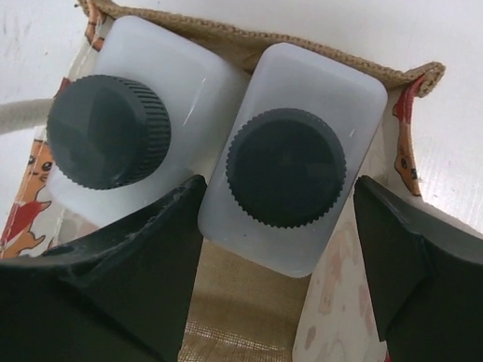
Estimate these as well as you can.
How far back from the lens is the white bottle at 276,179?
A) 7 cm
B) 4 cm
C) 10 cm
=> C
Quick one: is the dark round cap at 108,121 under 1.5 cm wide?
A) No
B) Yes
=> A
Based on this photo, what's the distance between the white bottle at 276,179 and the dark round cap at 108,121?
A) 4 cm
B) 5 cm
=> B
What's the distance from my viewpoint to the dark round cap at 108,121?
A) 11 cm
B) 4 cm
C) 7 cm
D) 17 cm
=> A
